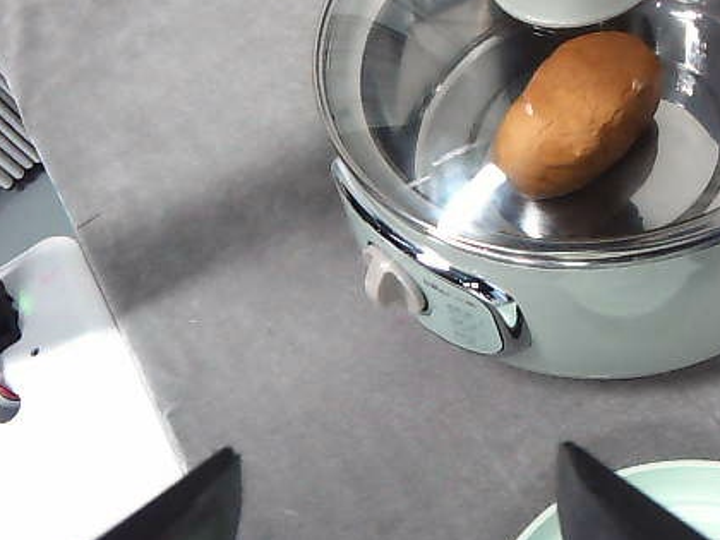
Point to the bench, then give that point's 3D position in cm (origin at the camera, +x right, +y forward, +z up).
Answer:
(228, 184), at (-8.7, 52.3, 5.7)

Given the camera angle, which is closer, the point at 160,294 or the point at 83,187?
the point at 160,294

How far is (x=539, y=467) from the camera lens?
37.9 centimetres

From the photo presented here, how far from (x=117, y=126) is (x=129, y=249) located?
0.111 meters

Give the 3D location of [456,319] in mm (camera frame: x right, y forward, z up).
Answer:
(43, 338, -22)

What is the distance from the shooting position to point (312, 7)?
22.78 inches

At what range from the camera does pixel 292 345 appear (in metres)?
0.452

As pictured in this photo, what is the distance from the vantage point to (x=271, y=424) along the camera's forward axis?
1.418ft

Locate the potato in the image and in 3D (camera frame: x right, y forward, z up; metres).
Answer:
[578,112], at (0.099, 0.349, 0.072)

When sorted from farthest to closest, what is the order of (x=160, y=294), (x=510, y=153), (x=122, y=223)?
(x=122, y=223)
(x=160, y=294)
(x=510, y=153)

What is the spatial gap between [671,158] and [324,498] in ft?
0.832

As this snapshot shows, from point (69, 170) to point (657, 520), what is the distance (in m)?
0.545

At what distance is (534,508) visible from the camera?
37.1 cm

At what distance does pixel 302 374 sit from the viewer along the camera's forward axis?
44.1 centimetres

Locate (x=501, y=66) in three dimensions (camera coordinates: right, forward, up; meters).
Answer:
(0.081, 0.444, 0.117)

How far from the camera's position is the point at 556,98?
353 millimetres

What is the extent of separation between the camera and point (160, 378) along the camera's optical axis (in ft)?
1.536

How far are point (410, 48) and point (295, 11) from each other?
201mm

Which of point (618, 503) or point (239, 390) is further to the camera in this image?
point (239, 390)
